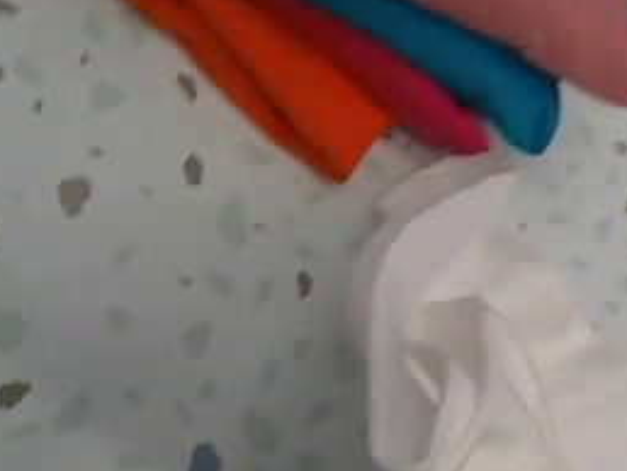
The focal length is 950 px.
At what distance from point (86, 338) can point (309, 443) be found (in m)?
0.097

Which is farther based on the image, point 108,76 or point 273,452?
point 108,76

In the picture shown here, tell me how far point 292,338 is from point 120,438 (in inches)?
3.25

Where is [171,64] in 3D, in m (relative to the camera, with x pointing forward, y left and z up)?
(0.424, 0.058, 0.071)

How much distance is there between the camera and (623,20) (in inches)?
16.61

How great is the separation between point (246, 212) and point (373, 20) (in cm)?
9.6

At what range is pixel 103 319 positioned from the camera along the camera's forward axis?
373 millimetres

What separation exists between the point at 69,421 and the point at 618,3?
0.961 ft

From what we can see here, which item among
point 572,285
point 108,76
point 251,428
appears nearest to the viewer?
point 251,428

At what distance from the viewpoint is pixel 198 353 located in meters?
0.384

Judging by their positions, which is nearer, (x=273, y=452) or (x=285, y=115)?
(x=273, y=452)

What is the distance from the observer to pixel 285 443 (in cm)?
38.6

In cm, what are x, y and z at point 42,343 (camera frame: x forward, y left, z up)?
(36.1, 9.7, -4.0)

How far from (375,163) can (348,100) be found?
0.036 metres

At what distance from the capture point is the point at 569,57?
0.408 meters

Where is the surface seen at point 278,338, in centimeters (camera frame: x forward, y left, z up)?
(40.0, 1.4, -4.3)

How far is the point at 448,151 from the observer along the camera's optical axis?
447 millimetres

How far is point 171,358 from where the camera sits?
37.9 centimetres

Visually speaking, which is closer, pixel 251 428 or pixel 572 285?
pixel 251 428

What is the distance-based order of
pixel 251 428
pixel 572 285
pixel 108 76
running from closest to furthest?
pixel 251 428 → pixel 108 76 → pixel 572 285

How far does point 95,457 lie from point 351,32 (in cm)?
20.0

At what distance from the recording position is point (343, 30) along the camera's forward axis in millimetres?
412

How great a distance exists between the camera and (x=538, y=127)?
17.29 inches
